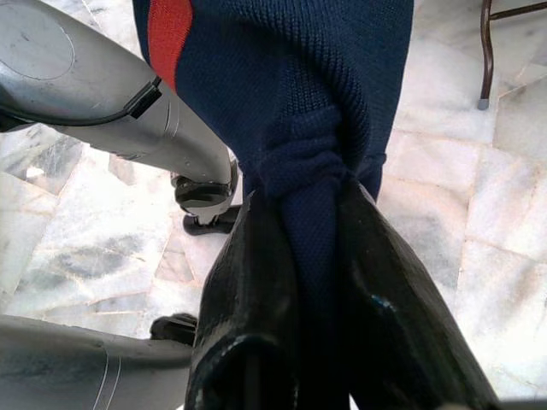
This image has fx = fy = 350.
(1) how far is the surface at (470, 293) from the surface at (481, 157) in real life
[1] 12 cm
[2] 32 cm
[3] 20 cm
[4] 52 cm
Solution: 2
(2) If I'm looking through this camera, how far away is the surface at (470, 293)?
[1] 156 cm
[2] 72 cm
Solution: 2
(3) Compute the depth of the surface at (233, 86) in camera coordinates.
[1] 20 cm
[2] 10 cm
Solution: 2
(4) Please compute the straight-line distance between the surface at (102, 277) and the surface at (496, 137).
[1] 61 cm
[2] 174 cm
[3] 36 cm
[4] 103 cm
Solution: 4
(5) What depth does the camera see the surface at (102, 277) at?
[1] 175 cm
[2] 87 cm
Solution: 2
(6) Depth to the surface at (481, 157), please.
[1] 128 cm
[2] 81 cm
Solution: 2
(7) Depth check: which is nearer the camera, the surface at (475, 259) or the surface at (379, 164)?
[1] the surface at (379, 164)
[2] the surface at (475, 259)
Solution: 1
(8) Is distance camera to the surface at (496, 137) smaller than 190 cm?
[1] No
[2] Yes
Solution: 2
